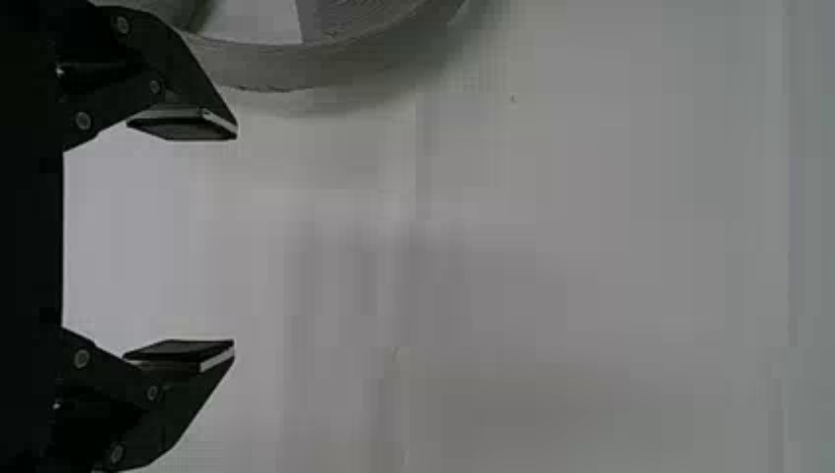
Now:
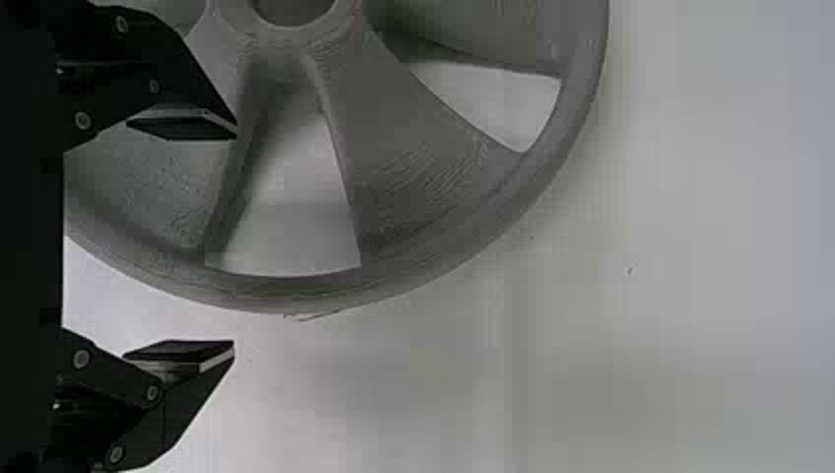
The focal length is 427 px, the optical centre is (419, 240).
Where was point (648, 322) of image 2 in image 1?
[523, 141]
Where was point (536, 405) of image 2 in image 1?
[435, 194]
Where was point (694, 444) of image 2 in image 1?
[548, 232]
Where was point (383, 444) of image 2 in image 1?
[312, 214]
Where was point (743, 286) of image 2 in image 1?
[593, 124]
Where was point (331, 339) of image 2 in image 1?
[276, 130]
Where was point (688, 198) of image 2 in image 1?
[560, 55]
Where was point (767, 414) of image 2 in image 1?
[600, 216]
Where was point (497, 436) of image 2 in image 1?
[403, 214]
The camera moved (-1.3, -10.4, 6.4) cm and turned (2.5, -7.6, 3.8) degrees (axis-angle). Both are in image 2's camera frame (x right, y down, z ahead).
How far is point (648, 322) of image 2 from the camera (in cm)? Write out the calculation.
Match in image 1: (523, 141)
Lens distortion: small
Without the rotation = (523, 141) rotated by (-2.5, 7.6, -3.8) degrees = (577, 148)
Parallax in y = 148 - 322 = -174 px
Pixels from centre = 148 - 240 = -92 px
Depth = (focal length * move down - pixels from centre * move ahead) / parallax = (427 * (-10.4) - (-92) * 6.4) / (-174) = (-4440.8 - (-588.8)) / (-174) = -3852 / (-174) = 22.1 cm
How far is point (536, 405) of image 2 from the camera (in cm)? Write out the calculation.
Match in image 1: (435, 194)
Lens distortion: small
Without the rotation = (435, 194) rotated by (-2.5, 7.6, -3.8) degrees = (490, 209)
Parallax in y = 209 - 405 = -196 px
Pixels from centre = 209 - 240 = -31 px
Depth = (focal length * move down - pixels from centre * move ahead) / parallax = (427 * (-10.4) - (-31) * 6.4) / (-196) = (-4440.8 - (-198.4)) / (-196) = -4242.4 / (-196) = 21.6 cm
